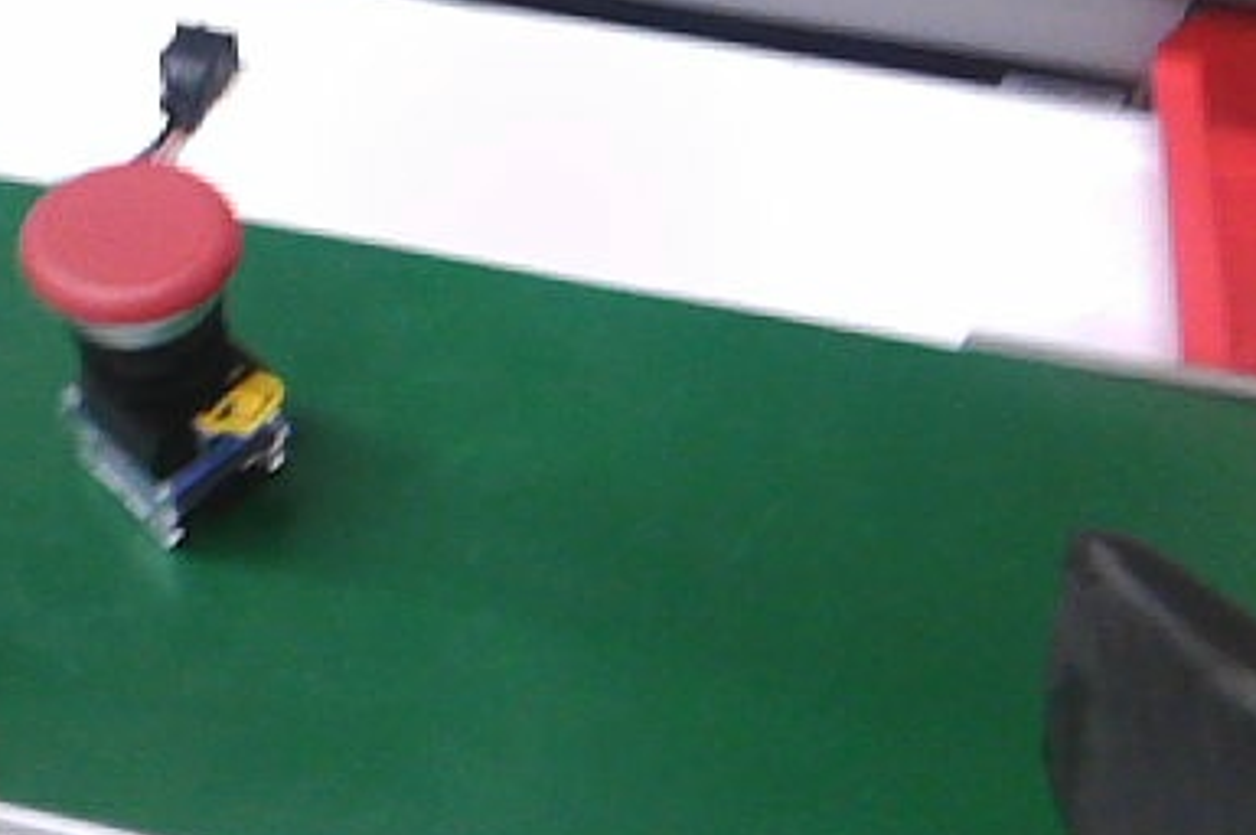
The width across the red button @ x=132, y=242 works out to 3.5 centimeters.
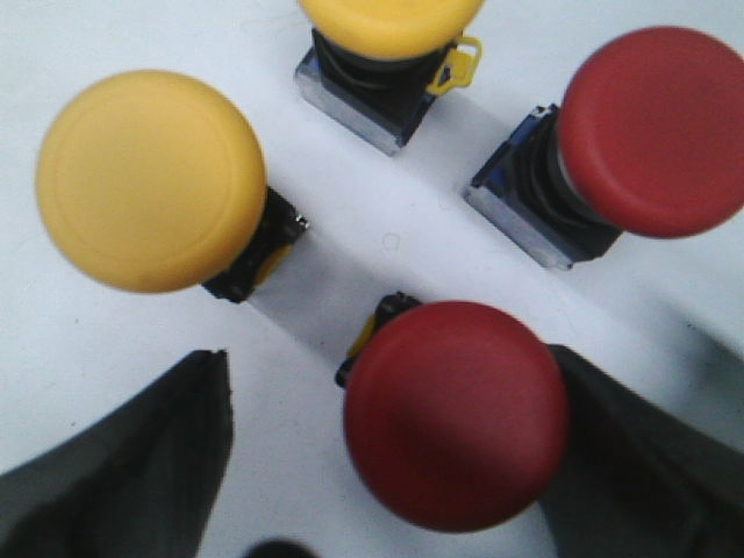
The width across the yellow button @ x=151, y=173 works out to 3.7 centimeters.
